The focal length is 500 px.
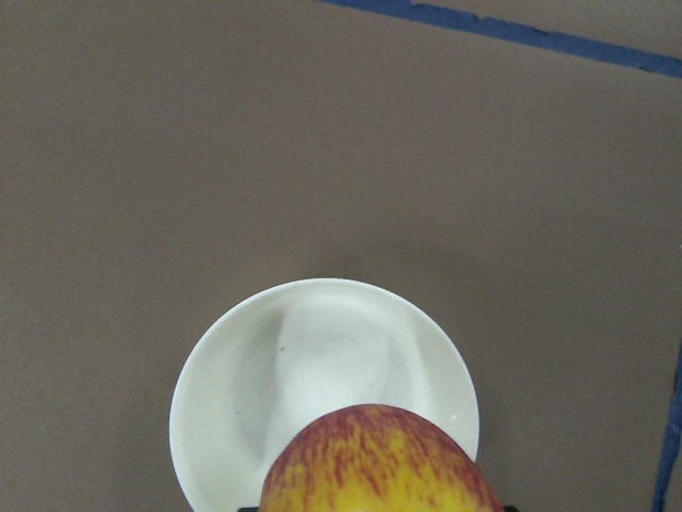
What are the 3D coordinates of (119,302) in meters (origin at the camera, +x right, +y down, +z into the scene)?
(-0.097, 0.019, 0.218)

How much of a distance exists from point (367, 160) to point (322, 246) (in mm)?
44

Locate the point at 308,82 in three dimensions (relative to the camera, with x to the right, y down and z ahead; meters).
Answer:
(-0.015, -0.078, 0.221)

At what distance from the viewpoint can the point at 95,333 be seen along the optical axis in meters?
0.22

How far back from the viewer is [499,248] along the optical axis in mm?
226

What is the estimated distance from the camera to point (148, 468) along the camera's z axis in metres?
0.22

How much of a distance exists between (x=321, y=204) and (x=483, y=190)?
0.243ft

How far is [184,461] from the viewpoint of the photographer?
207mm

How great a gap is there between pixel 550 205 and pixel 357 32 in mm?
117

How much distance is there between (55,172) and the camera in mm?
216

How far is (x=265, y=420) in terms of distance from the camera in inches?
8.64

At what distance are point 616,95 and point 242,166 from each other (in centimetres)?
17.7

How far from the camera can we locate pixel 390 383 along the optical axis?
0.729 ft

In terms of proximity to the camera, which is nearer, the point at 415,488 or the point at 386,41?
the point at 415,488

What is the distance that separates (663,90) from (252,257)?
0.686ft

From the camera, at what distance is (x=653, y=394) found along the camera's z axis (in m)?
0.24

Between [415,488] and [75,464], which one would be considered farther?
[75,464]

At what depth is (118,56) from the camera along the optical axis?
0.709ft

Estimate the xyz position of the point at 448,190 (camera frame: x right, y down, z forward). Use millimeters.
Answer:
(48, -31, 225)
